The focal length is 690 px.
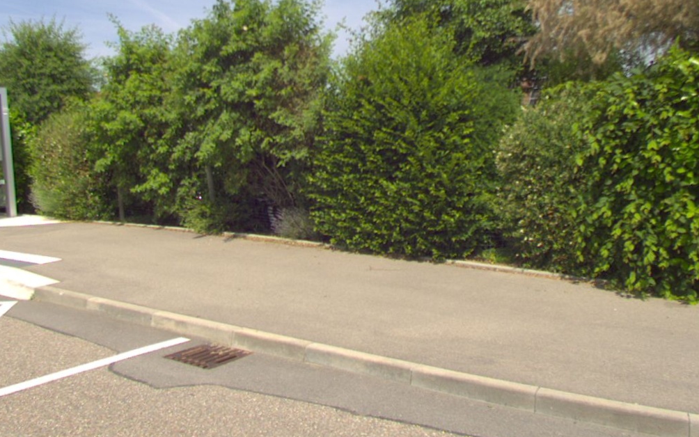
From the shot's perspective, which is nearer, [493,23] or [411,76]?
[411,76]

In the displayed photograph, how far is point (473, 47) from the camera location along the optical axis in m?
8.68

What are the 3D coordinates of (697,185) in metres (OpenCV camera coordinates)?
(3.08, -0.30, 6.48)

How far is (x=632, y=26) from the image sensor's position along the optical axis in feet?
22.9

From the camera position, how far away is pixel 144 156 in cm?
1106

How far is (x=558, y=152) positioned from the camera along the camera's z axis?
718cm

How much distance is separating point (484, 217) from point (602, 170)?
54.3 inches

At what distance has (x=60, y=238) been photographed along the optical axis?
10.6 m

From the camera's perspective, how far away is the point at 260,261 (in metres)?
8.24

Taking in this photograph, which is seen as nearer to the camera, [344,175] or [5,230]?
[344,175]

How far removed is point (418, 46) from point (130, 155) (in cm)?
523

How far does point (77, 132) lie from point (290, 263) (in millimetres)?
6378

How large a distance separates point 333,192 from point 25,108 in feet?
31.8

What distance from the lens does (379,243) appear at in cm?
861

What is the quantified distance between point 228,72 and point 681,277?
5920 mm

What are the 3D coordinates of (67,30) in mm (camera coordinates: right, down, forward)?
(-6868, -4438, 16069)

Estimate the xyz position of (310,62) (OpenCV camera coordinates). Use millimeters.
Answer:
(-524, -2028, 9145)

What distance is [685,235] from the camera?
651cm

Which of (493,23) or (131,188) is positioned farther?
(131,188)

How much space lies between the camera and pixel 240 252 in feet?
29.2

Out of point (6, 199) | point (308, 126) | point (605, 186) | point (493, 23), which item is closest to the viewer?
point (605, 186)

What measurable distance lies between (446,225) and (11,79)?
464 inches

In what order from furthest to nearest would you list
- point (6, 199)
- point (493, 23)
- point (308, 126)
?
point (6, 199)
point (493, 23)
point (308, 126)
